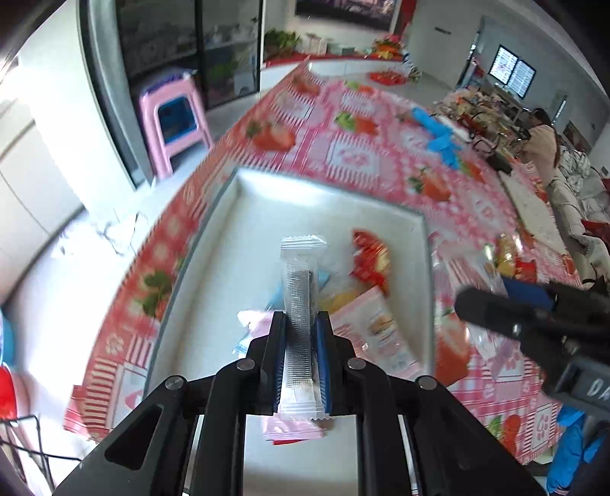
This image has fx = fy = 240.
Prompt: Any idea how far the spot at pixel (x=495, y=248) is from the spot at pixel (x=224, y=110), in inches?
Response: 64 inches

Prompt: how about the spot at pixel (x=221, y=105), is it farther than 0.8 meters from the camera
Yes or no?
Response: yes

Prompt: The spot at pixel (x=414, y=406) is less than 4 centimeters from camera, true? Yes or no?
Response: no

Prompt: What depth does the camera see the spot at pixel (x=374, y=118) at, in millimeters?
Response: 392 millimeters

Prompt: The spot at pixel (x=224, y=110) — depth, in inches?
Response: 51 inches

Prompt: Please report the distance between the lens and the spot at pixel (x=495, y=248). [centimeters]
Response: 26 centimeters

